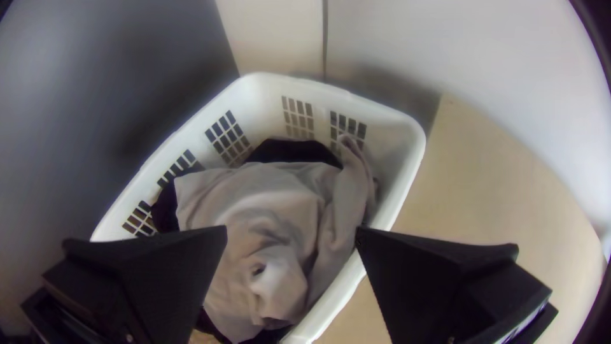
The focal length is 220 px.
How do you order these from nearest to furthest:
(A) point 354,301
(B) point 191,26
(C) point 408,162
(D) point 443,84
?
(A) point 354,301 < (C) point 408,162 < (D) point 443,84 < (B) point 191,26

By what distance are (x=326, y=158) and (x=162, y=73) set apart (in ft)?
2.65

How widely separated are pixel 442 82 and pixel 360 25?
0.877 ft

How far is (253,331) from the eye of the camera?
0.967 ft

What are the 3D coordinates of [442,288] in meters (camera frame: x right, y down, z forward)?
(0.044, 0.033, 0.046)

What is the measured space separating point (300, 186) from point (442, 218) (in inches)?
8.14

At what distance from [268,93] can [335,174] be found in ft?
0.83

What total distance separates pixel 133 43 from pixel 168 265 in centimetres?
95.2

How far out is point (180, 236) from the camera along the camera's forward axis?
0.07m

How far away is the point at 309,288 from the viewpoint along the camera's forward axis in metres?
0.26

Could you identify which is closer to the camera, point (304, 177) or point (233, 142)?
point (304, 177)

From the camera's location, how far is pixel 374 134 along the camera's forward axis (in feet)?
1.20

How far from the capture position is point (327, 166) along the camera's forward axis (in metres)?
0.37

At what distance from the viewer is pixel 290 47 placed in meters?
0.72

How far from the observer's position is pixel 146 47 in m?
0.63

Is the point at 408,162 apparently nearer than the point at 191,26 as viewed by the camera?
Yes

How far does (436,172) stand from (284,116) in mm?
352

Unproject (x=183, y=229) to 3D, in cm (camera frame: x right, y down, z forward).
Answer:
(-19.8, 9.9, 36.6)

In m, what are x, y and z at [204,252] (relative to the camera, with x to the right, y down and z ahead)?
(-0.036, 0.032, 0.083)

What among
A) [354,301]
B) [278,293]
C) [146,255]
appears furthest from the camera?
[278,293]

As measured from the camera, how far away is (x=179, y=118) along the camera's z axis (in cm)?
94.5

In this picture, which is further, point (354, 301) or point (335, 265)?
point (335, 265)

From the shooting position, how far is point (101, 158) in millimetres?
678
